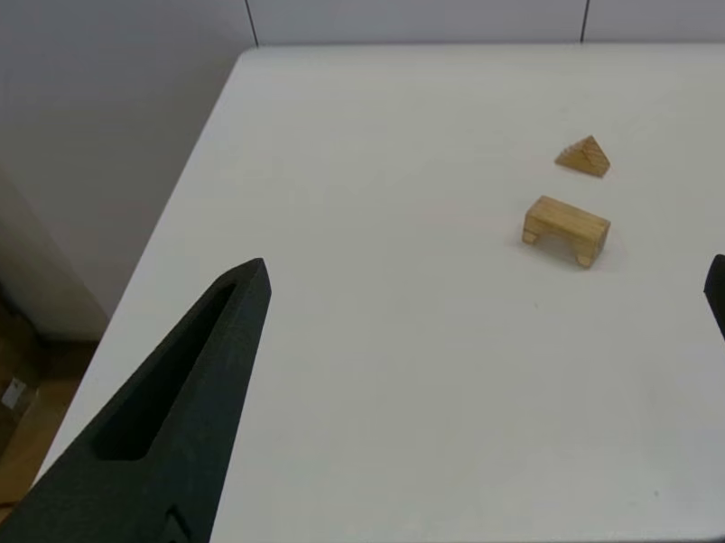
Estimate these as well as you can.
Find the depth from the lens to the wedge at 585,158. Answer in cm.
51.2 centimetres from the camera.
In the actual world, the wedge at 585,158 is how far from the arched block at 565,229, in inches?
The distance is about 4.7 inches.
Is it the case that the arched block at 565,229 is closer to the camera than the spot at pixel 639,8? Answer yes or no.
Yes
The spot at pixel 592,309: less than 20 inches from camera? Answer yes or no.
Yes
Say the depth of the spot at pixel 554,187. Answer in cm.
Depth: 50.8 centimetres.
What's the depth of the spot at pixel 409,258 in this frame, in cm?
Depth: 46.4 centimetres.
